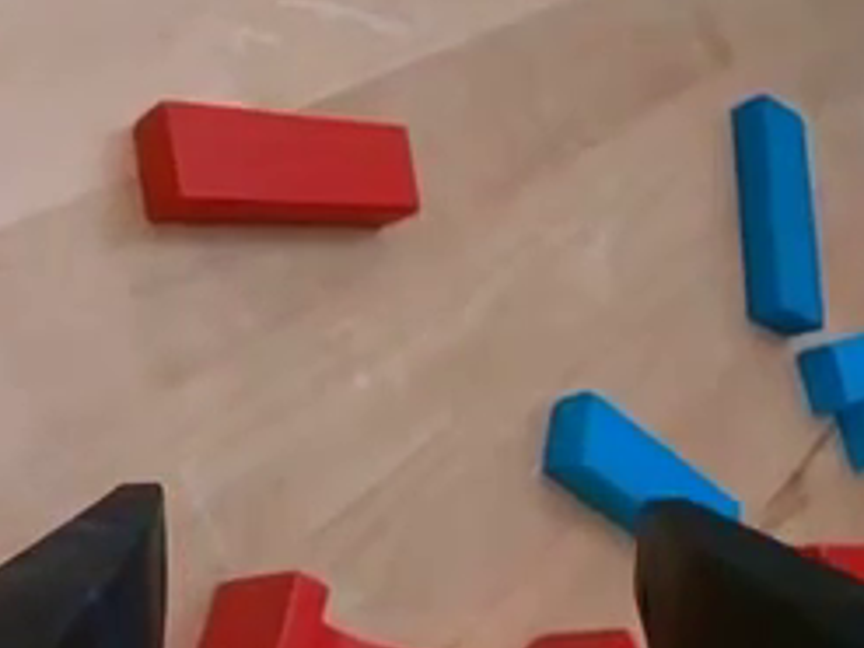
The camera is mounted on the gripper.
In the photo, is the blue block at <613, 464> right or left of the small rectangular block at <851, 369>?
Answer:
Left
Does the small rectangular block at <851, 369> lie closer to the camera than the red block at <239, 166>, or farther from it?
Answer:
Farther
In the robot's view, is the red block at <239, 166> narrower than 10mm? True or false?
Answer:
False
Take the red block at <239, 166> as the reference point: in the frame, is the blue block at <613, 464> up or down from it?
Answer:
Down
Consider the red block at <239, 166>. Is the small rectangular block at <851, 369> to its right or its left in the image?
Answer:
Right
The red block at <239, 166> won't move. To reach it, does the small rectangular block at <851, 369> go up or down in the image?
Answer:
Up
